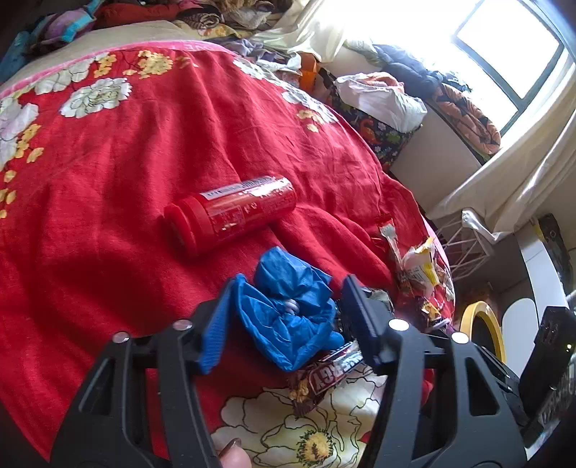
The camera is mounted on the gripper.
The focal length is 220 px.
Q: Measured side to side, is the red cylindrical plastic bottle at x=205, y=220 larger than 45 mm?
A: Nope.
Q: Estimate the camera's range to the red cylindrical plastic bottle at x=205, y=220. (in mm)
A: 114 mm.
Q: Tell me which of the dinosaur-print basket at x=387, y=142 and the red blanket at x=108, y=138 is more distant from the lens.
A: The dinosaur-print basket.
